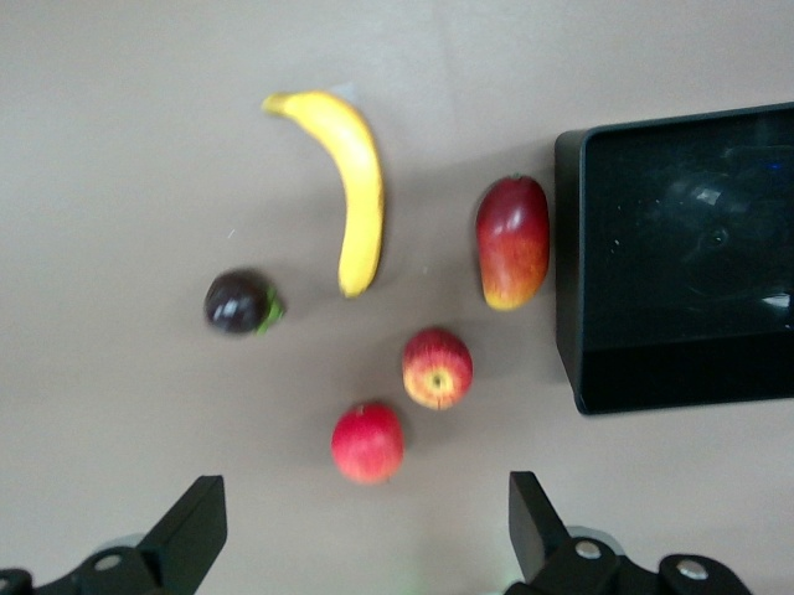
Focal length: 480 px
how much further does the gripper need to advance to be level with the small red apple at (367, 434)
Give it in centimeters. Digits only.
31.0
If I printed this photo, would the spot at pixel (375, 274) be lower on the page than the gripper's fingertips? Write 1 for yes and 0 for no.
0
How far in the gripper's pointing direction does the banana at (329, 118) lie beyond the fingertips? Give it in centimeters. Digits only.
24.4
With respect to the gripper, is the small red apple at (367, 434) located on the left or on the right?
left
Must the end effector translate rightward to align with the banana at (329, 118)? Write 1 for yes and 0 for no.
0
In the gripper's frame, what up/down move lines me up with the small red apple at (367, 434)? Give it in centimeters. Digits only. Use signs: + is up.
-9.7
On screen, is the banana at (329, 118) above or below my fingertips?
above
